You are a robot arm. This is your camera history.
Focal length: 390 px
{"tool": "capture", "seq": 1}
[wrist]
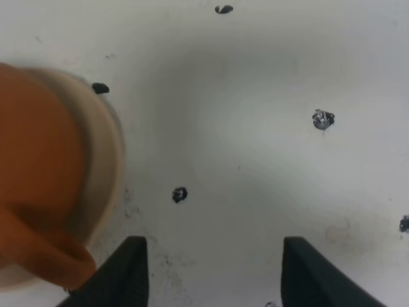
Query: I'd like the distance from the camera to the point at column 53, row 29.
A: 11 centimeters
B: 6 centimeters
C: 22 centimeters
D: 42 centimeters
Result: C
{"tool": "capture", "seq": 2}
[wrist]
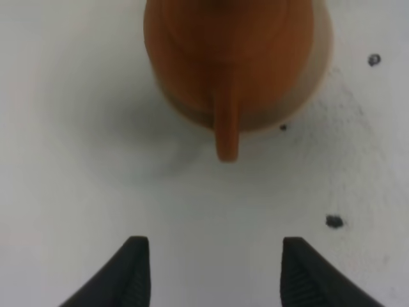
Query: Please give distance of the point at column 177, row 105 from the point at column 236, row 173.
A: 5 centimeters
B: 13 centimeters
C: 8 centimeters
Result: A
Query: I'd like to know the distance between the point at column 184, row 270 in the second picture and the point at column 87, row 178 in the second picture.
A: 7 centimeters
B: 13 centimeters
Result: A
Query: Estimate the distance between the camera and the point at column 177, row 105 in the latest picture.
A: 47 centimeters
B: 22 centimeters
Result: B
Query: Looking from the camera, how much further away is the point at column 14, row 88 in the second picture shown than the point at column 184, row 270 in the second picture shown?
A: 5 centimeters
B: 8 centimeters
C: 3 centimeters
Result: C
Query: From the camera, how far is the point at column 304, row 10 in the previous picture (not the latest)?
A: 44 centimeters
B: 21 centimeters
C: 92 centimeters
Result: B
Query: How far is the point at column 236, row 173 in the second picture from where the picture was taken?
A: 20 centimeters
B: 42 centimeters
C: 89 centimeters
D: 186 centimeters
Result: A
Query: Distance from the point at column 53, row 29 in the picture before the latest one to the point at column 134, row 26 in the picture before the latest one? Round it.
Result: 4 centimeters
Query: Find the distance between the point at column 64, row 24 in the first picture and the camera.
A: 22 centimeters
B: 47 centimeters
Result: A
